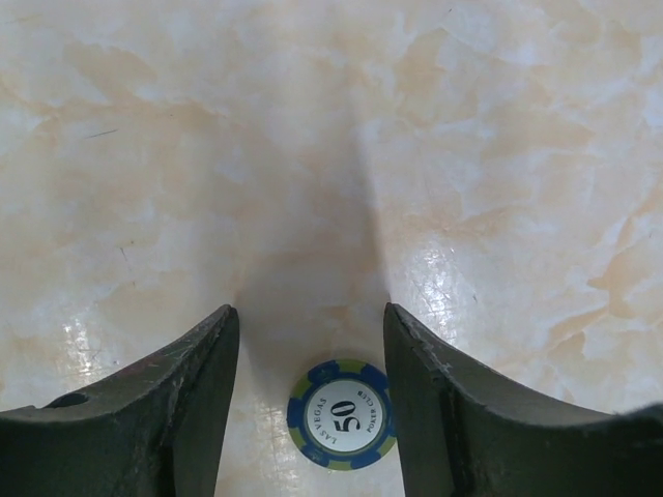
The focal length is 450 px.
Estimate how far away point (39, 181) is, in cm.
14.6
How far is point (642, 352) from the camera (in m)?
0.15
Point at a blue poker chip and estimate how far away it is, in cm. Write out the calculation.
Position in the image: (340, 419)
Opposite edges: (330, 360), (348, 469)
Apparent size = sqrt((348 - 330)**2 + (469 - 360)**2) = 110 px
True size ~ 4.0 cm
Distance = focal length * true size / apparent size = 450 * 4.0 / 110 = 16.4 cm
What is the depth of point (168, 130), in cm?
14.4
